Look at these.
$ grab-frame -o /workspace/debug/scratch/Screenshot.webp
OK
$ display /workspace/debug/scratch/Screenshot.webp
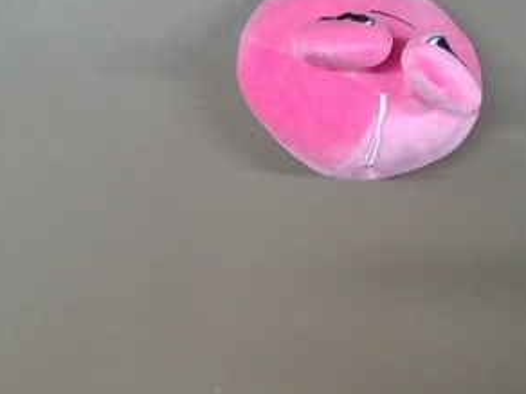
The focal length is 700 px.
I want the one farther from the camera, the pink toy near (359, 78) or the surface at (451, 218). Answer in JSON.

{"estimate": "surface at (451, 218)"}

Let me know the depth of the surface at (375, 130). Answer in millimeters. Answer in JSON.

{"estimate_mm": 481}

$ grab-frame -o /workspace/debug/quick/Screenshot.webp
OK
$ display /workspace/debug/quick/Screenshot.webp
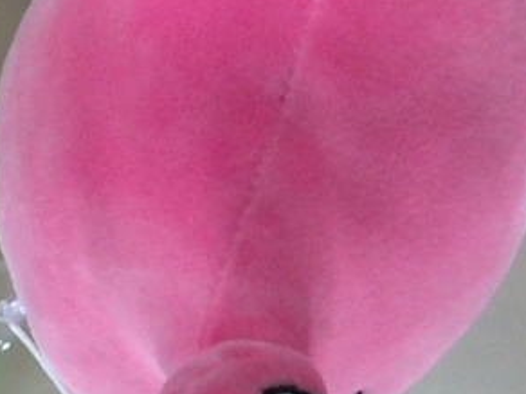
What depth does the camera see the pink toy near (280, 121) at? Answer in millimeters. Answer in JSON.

{"estimate_mm": 132}

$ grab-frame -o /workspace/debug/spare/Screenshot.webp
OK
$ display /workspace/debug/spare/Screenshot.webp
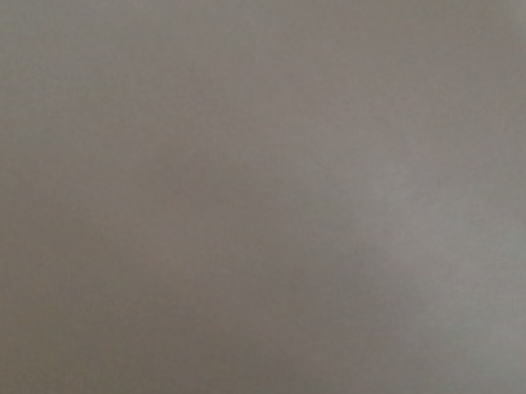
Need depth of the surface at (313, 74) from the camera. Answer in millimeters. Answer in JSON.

{"estimate_mm": 504}

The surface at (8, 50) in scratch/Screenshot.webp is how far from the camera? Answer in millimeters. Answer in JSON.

{"estimate_mm": 618}

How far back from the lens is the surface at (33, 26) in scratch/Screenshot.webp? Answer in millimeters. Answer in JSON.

{"estimate_mm": 612}

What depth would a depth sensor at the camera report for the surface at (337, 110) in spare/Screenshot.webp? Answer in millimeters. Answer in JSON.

{"estimate_mm": 511}

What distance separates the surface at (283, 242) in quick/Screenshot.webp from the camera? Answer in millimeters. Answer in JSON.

{"estimate_mm": 130}

